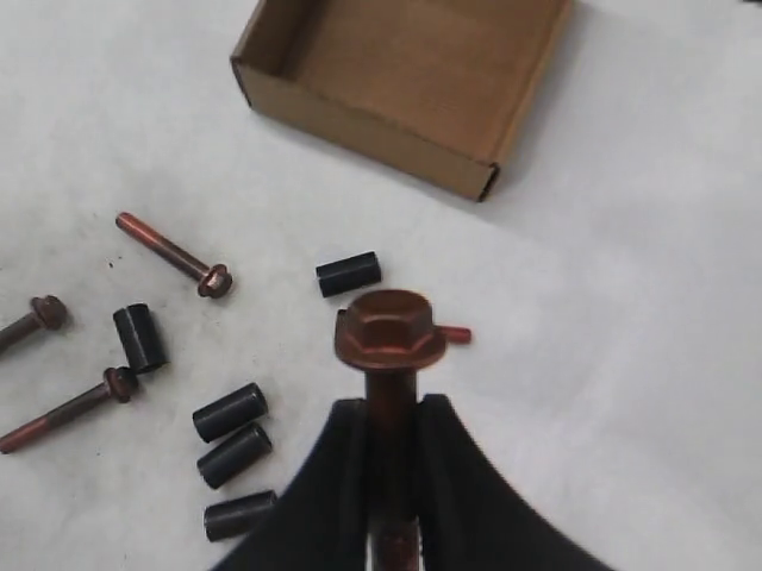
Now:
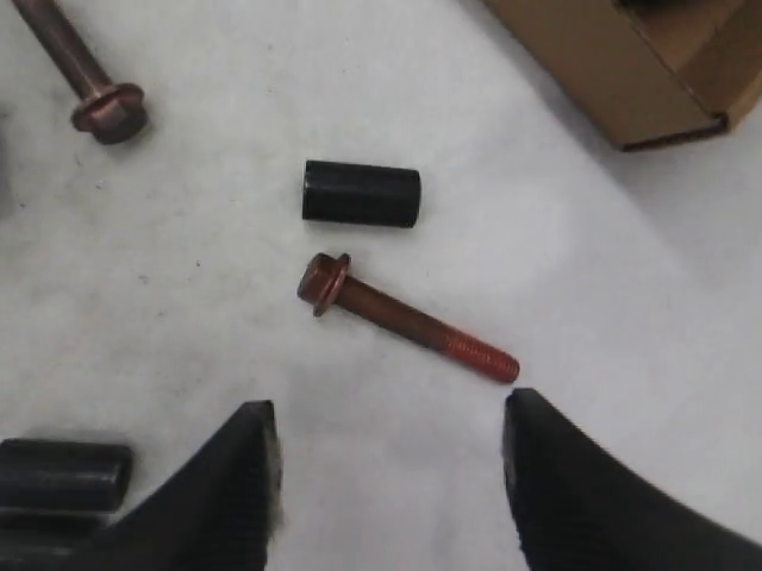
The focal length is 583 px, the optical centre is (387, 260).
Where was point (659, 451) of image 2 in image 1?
[619, 400]
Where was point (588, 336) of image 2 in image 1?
[541, 330]
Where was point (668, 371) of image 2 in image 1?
[606, 340]
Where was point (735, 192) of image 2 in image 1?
[608, 208]
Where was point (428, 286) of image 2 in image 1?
hidden
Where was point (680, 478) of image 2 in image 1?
[643, 416]
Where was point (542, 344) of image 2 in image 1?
[511, 344]
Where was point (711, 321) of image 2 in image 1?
[624, 298]
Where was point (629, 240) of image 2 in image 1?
[547, 259]
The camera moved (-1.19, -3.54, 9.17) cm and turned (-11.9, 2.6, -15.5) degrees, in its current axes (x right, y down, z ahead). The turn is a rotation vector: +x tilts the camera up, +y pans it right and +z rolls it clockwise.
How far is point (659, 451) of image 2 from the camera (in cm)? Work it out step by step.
Same point in image 1: (619, 400)
Lens distortion: small
Without the rotation = (619, 400) rotated by (11.9, -2.6, 15.5) degrees = (554, 327)
Shift in y = 327 - 451 = -124 px
Pixels from centre = 327 - 260 = 67 px
Depth = (focal length * move down - pixels from centre * move ahead) / shift = (583 * (-3.54) - 67 * 9.17) / (-124) = (-2063.82 - 614.39) / (-124) = -2678.21 / (-124) = 21.6 cm
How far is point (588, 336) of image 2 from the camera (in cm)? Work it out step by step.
Same point in image 1: (541, 330)
Lens distortion: small
Without the rotation = (541, 330) rotated by (11.9, -2.6, 15.5) degrees = (504, 244)
Shift in y = 244 - 336 = -92 px
Pixels from centre = 244 - 260 = -16 px
Depth = (focal length * move down - pixels from centre * move ahead) / shift = (583 * (-3.54) - (-16) * 9.17) / (-92) = (-2063.82 - (-146.72)) / (-92) = -1917.1 / (-92) = 20.8 cm
